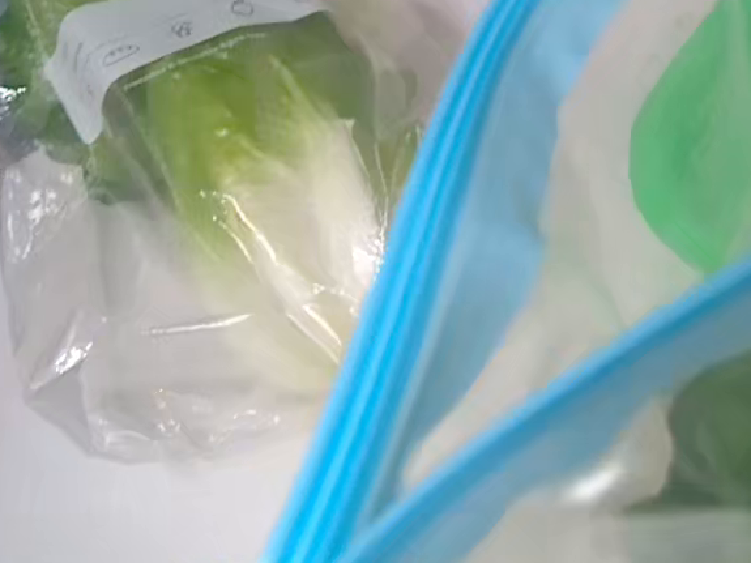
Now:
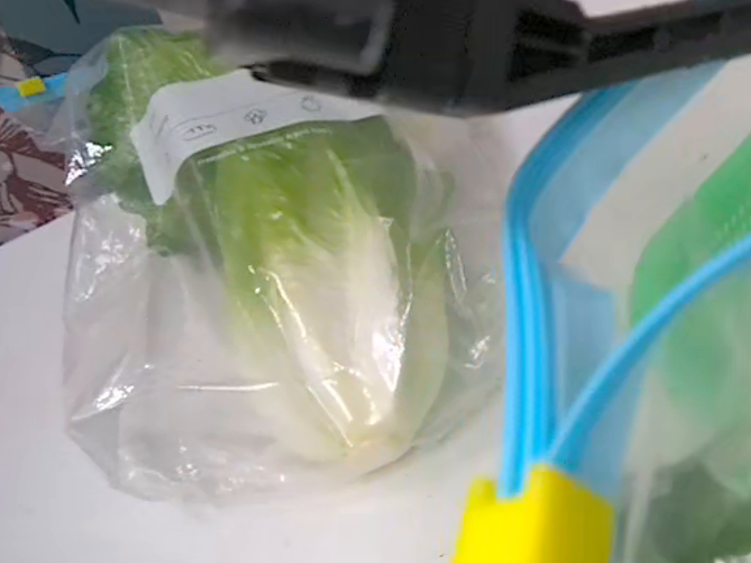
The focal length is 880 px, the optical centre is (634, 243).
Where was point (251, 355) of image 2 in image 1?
[219, 290]
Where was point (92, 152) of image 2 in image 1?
[3, 97]
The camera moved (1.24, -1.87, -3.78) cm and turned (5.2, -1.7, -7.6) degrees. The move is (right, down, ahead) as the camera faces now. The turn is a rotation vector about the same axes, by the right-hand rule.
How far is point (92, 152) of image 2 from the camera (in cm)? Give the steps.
Same point in image 1: (3, 97)
Lens distortion: small, but non-square pixels can throw off triangulation
Depth ≈ 45.4 cm
